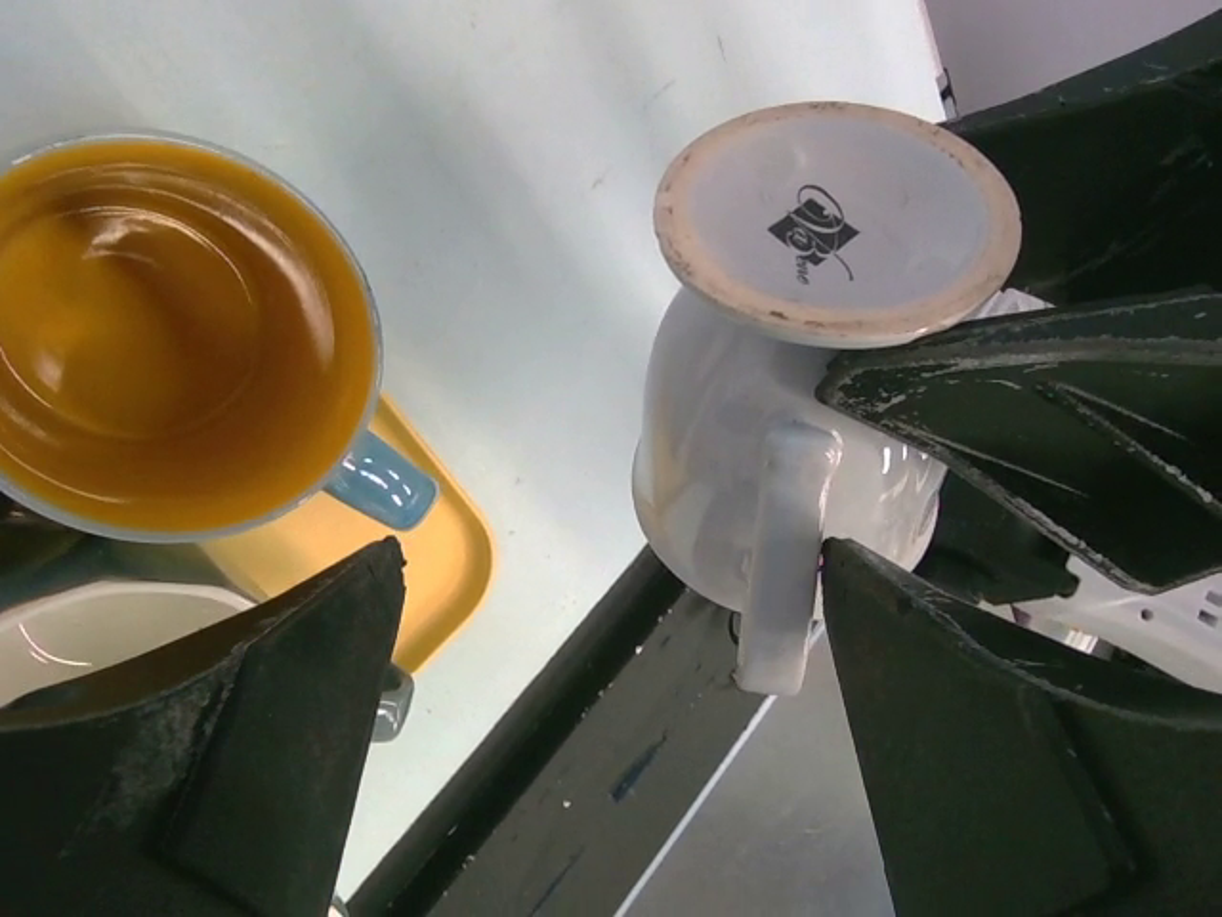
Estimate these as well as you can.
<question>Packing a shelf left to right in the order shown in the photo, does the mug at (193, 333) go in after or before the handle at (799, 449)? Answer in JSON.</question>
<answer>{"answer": "before"}</answer>
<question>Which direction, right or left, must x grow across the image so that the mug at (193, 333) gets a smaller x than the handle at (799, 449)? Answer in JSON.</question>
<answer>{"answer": "right"}</answer>
